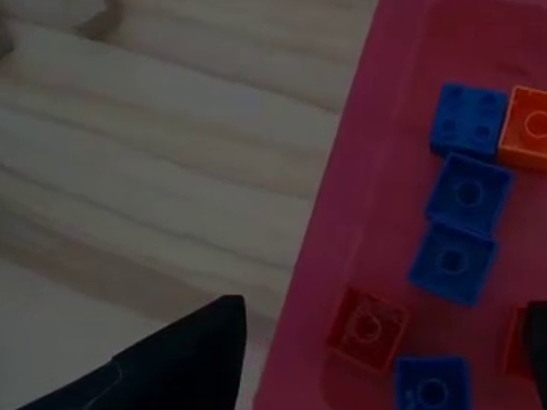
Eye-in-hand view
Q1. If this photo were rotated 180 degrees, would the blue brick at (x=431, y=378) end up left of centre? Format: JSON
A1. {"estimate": "yes"}

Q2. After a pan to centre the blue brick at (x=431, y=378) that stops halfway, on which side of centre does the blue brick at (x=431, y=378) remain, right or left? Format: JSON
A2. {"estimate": "right"}

